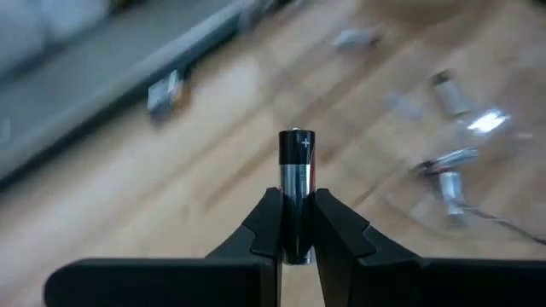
Prompt: Sweeping a vertical line from the image's left edge toward its right, would it reach the silvery battery at 159,106 before the black-and-silver battery at 296,140?
Response: yes

Prompt: Which direction, left or right, must x grow across the image so that the silvery battery at 159,106 gets a larger x than the black-and-silver battery at 296,140?
Response: left

